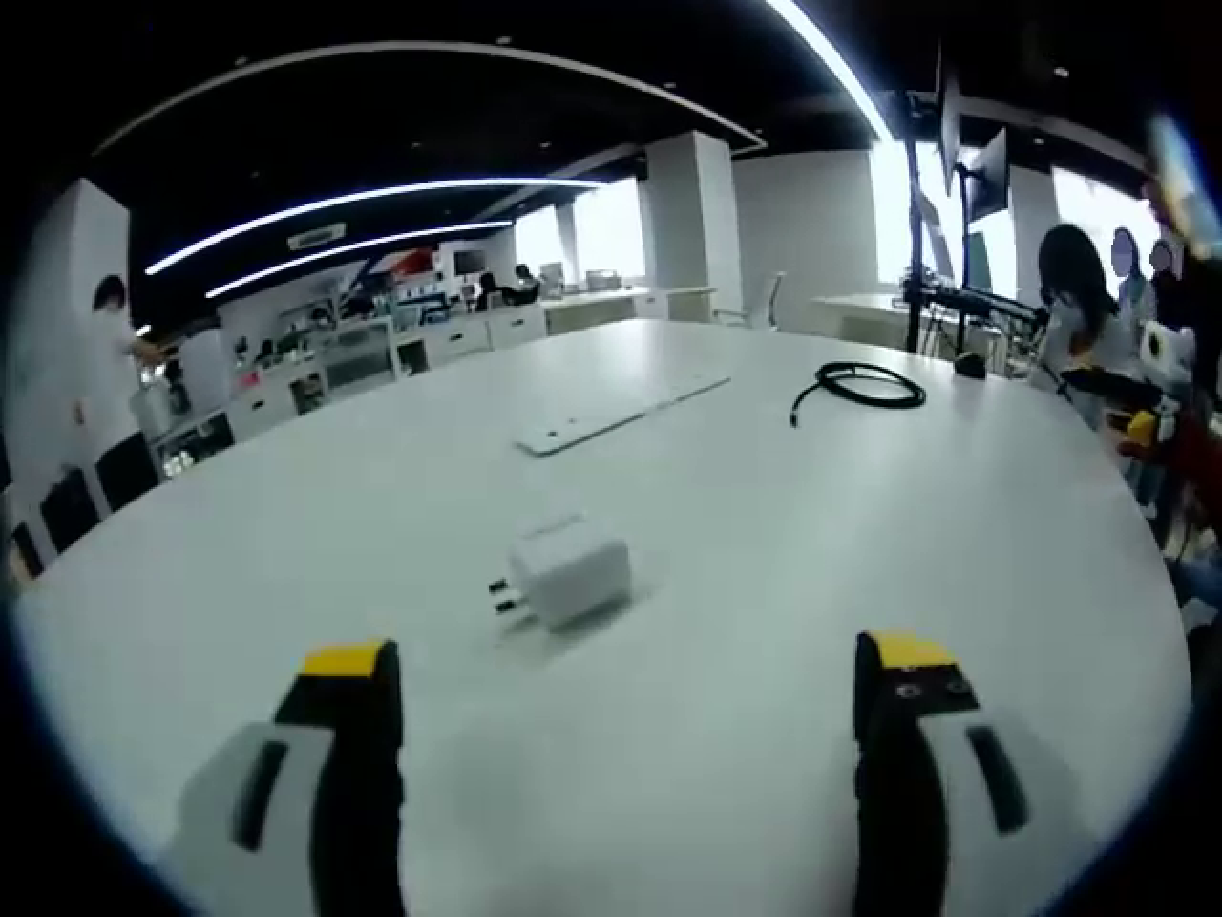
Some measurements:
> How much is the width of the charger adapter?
4.4cm
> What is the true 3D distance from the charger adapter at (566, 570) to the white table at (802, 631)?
10.8cm
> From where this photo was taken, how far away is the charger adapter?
16.2cm
